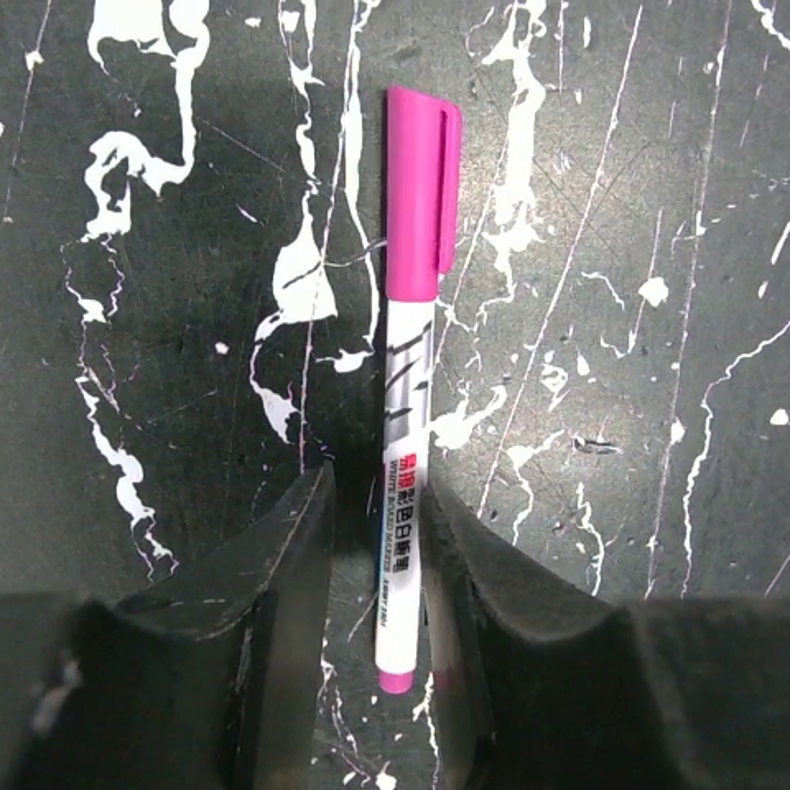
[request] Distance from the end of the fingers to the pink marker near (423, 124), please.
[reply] 0.077 m.
